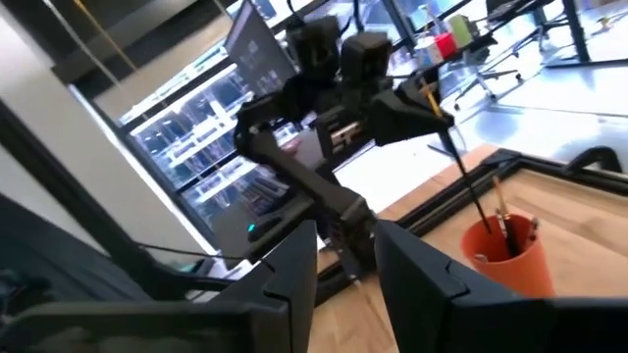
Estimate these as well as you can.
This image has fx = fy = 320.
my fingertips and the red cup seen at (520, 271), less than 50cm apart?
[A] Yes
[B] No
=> [A] Yes
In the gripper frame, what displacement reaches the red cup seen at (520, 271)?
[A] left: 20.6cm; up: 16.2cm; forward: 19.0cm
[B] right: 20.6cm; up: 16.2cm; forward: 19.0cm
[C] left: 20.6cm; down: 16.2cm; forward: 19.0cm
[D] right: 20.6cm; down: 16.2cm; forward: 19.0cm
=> [D] right: 20.6cm; down: 16.2cm; forward: 19.0cm
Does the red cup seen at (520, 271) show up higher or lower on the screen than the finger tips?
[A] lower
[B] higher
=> [A] lower
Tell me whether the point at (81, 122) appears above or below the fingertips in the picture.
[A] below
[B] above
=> [B] above
